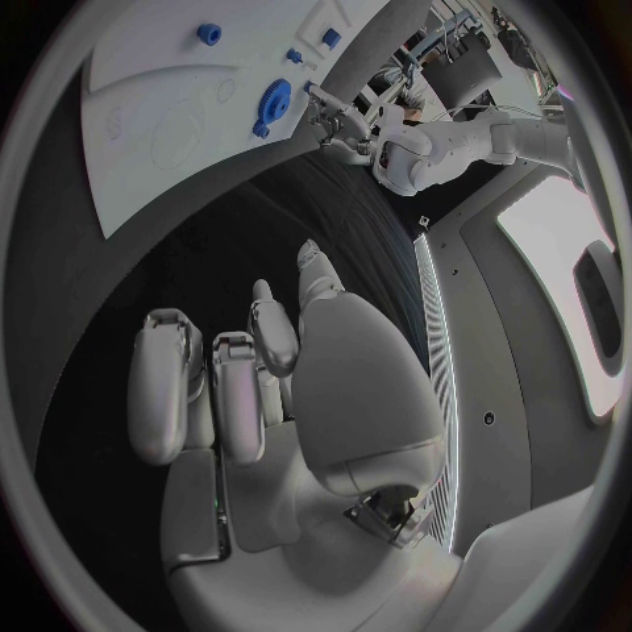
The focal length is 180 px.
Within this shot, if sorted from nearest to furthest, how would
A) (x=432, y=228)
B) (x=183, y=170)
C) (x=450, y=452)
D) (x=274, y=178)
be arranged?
(x=183, y=170)
(x=274, y=178)
(x=450, y=452)
(x=432, y=228)

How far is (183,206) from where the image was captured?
197mm

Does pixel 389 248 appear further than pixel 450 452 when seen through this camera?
Yes

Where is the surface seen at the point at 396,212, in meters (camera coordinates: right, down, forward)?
(1.425, -1.376, 2.543)

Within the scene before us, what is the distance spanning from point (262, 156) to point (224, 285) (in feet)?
0.92

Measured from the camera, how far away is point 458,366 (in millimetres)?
1191

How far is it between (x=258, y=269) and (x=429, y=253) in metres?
2.71

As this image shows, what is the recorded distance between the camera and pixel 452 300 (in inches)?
61.78

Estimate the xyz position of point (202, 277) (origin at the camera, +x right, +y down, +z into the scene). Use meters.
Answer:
(-0.283, -0.082, 0.406)

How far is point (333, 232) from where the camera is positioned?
89.5cm

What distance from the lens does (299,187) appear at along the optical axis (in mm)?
812

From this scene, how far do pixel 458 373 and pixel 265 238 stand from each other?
5.371 ft

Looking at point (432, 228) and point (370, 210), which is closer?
point (370, 210)

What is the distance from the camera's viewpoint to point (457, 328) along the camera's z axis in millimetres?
1369

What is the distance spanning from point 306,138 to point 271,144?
0.20 meters

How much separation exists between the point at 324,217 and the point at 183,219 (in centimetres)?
77.8

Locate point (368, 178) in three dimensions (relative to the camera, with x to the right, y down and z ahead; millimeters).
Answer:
(758, -1466, 2012)

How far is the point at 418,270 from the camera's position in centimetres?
231.4

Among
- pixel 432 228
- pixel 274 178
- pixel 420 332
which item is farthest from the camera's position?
pixel 432 228

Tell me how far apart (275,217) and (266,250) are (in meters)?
0.15

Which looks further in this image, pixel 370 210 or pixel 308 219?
pixel 370 210

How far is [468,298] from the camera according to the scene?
140.0 cm

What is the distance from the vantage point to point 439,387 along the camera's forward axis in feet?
4.10
